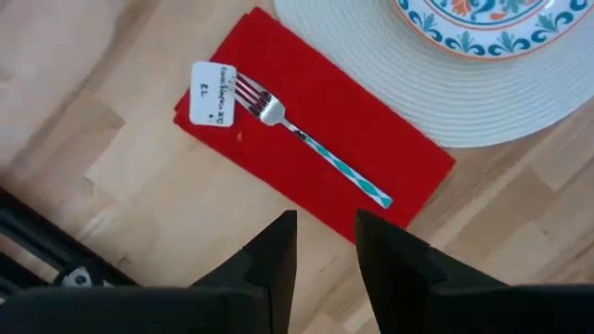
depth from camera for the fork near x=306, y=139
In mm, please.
263
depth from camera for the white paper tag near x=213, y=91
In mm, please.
244
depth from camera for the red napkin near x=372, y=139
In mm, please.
268
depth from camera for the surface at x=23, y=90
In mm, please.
253
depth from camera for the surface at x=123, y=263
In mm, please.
290
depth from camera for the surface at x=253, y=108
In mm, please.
255
